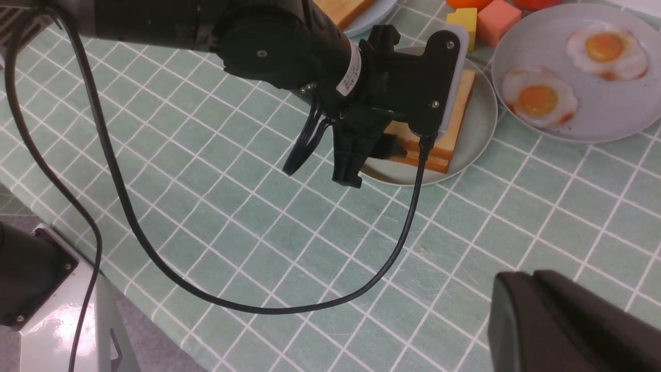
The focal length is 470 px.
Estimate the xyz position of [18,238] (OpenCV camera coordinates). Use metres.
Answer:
(-0.340, 0.047, 0.497)

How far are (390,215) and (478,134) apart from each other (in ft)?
0.438

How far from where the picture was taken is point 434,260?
1.566ft

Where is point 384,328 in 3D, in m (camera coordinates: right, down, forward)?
(0.044, 0.131, 0.459)

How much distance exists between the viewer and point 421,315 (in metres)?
0.458

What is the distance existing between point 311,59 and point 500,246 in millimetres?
281

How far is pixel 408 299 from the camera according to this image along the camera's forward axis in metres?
0.466

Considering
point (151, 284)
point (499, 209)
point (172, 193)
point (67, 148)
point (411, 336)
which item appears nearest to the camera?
point (411, 336)

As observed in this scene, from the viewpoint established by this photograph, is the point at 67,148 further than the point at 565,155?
Yes

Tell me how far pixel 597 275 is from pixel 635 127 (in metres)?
0.164

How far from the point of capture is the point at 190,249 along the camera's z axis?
535 millimetres

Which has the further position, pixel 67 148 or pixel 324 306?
pixel 67 148

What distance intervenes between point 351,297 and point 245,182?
19.4cm

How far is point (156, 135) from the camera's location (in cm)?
61.2

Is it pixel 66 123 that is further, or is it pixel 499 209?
pixel 66 123

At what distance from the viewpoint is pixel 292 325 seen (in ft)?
1.565

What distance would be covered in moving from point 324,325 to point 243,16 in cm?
31.2

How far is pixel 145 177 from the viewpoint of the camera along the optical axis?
588 millimetres

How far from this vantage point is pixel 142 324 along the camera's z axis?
130.1cm

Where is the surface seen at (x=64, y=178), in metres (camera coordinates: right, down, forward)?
(-0.359, -0.021, 0.612)

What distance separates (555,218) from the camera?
18.59 inches

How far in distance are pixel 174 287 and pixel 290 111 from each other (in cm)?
24.9

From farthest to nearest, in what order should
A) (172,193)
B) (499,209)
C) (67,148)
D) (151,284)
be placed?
(67,148)
(172,193)
(151,284)
(499,209)
